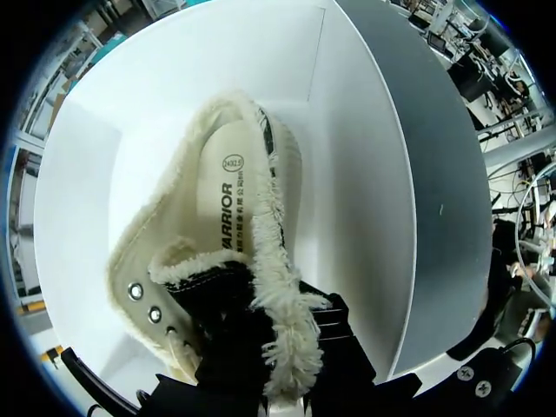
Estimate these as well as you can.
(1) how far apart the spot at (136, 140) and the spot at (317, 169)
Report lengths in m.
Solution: 0.249 m.
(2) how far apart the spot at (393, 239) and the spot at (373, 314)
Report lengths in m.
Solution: 0.033 m.
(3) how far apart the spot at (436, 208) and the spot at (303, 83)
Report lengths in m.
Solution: 0.222 m.
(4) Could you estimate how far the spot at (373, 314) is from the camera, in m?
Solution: 0.058 m.
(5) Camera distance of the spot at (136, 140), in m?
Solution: 0.183 m.
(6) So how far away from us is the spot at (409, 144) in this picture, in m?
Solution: 0.185 m.
